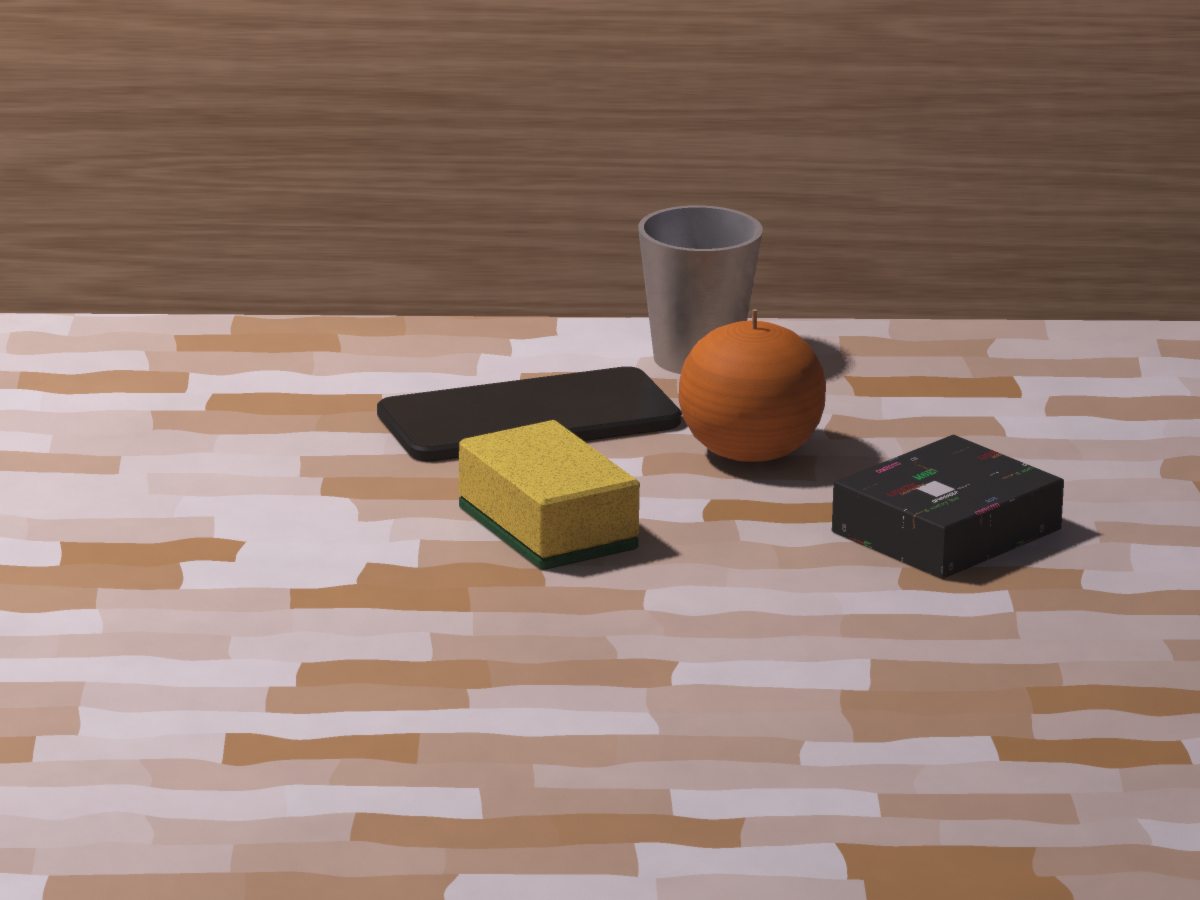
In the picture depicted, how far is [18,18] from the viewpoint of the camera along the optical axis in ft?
10.47

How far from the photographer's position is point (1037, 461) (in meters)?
2.78

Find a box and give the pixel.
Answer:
(947, 506)

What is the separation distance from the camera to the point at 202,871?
2359 millimetres

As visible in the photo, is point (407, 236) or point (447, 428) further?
point (407, 236)

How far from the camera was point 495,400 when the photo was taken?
2820 mm

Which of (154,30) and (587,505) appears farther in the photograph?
(154,30)

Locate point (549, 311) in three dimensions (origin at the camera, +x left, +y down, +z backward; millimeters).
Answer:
(31, -84, -3276)

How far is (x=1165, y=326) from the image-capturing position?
2950mm

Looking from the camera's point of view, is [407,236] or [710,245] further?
[407,236]

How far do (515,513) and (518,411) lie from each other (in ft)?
0.51

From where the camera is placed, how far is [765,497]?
2733 mm

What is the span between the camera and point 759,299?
10.749 feet

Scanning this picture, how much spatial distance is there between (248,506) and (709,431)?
0.782 feet

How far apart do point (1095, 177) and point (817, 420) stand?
54.6cm

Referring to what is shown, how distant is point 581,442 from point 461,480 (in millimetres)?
64

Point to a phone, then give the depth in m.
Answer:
(526, 404), 2.816 m

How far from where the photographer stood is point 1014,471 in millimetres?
2698

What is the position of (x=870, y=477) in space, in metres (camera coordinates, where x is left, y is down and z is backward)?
(-0.135, 0.014, -2.688)
